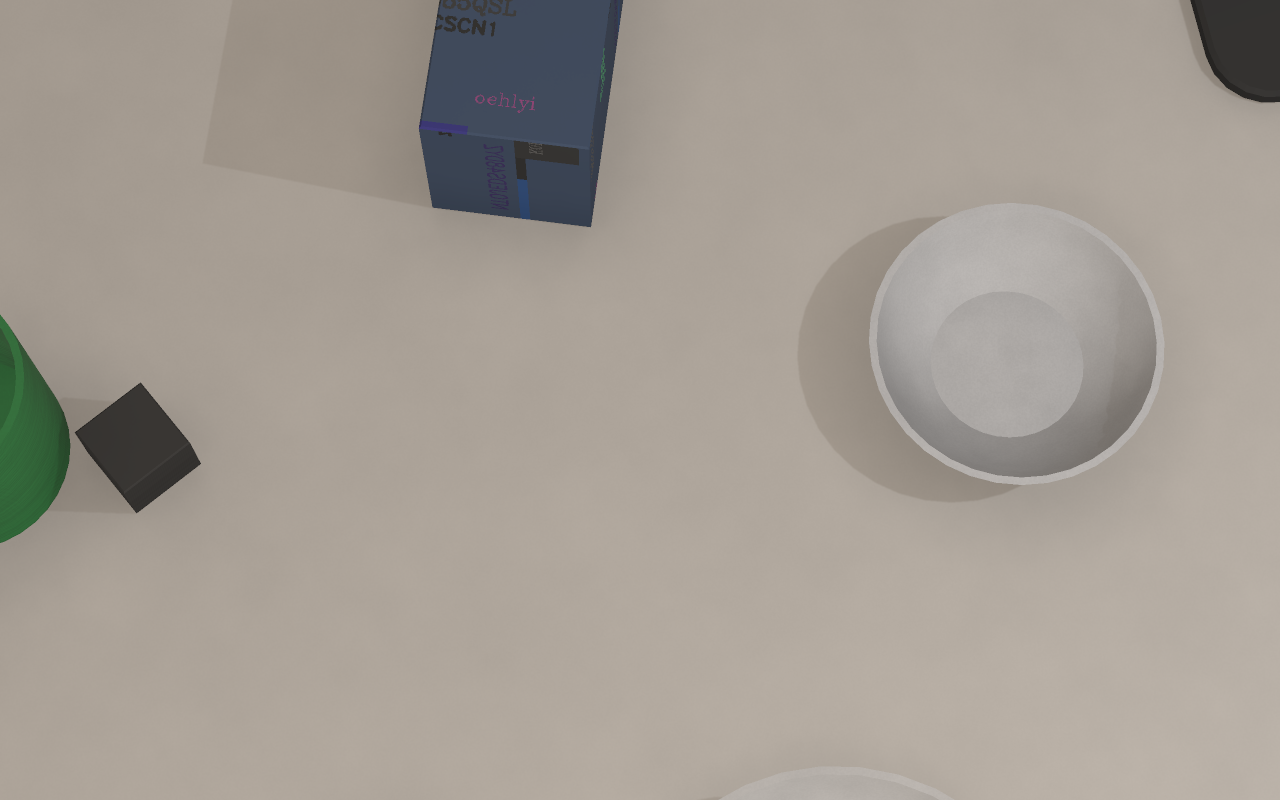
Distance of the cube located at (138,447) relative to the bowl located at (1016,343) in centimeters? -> 34.9 centimetres
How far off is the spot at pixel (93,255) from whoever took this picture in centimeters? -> 116.6 centimetres
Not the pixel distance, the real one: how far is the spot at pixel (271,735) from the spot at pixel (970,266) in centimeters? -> 33.2 centimetres
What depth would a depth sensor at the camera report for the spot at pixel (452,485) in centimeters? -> 114.0 centimetres
